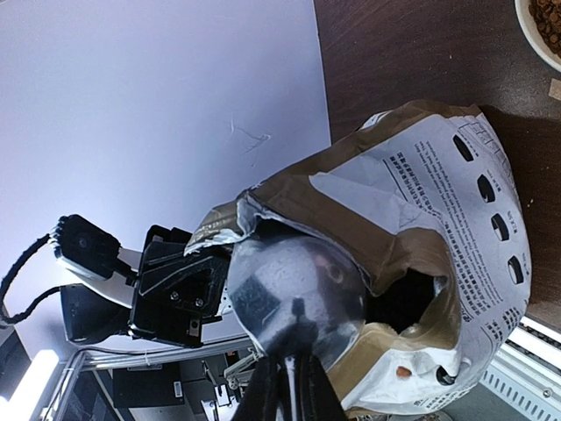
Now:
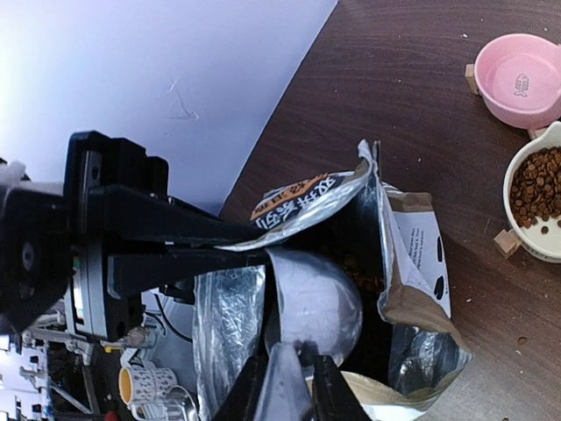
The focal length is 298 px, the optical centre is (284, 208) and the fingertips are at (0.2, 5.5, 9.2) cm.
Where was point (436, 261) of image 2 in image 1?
[465, 163]
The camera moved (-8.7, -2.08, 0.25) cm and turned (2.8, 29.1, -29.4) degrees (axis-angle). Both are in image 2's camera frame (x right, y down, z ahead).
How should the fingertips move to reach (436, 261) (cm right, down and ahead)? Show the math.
Same point in image 1: (465, 163)
Lens distortion: significant, but it mostly cancels in the depth
Without the rotation = (465, 163) rotated by (-2.8, -29.1, 29.4) degrees = (296, 228)
Disparity in x = 296 - 436 = -140 px
Pixels from centre = 296 - 284 = 12 px
Depth = (focal length * move right - pixels from centre * move ahead) / disparity = (298 * (-8.7) - 12 * 0.25) / (-140) = (-2592.6 - 3) / (-140) = -2595.6 / (-140) = 18.5 cm
Right of the camera ~ 10.5 cm
Down from the camera ~ 3.7 cm
From the fingertips = (right, down, depth) - fingertips = (10.5, 3.7, 18.5) - (0.2, 5.5, 9.2) = (10.3, -1.8, 9.3) cm
Between the fingers? no
